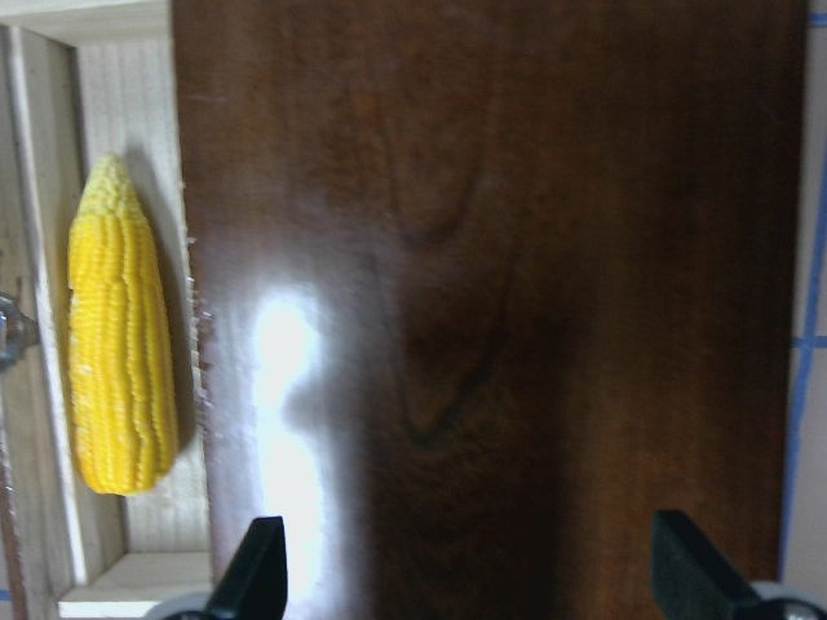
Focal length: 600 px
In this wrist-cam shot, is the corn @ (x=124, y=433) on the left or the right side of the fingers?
left
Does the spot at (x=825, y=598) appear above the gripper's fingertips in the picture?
no
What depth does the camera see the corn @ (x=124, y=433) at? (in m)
0.322 m
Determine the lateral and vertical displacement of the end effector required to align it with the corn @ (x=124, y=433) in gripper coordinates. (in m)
left by 0.171 m, down by 0.026 m
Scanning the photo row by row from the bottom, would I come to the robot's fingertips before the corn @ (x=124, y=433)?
yes
